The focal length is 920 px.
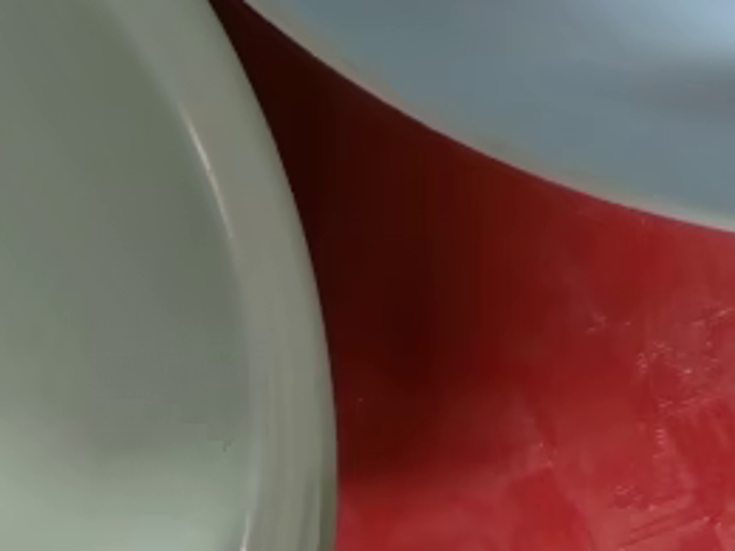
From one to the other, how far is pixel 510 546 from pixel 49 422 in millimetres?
60

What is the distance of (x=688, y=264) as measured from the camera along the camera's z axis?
0.105m

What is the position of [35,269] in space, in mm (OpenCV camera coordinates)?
(-42, -1, 111)

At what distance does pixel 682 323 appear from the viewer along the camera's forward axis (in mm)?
106

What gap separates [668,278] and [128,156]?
0.063 metres

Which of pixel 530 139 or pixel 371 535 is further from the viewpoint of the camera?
pixel 371 535

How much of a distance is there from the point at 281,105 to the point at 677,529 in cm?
6.8

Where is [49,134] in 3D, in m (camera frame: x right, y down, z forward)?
(-0.038, -0.017, 0.107)

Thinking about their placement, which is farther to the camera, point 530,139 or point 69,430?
point 69,430

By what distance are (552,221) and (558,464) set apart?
0.029 metres

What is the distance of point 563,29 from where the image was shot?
98 millimetres

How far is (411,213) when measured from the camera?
0.110m

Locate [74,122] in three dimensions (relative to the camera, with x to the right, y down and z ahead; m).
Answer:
(-0.035, -0.018, 0.106)

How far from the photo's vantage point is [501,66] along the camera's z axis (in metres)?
0.095

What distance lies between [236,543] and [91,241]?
4.1 cm

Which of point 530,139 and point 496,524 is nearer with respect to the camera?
point 530,139

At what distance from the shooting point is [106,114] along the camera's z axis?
105 millimetres

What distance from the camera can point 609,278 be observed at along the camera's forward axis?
107mm

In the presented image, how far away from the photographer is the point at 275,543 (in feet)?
0.359

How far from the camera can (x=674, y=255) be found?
10.5 centimetres

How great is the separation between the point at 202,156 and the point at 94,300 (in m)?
0.023
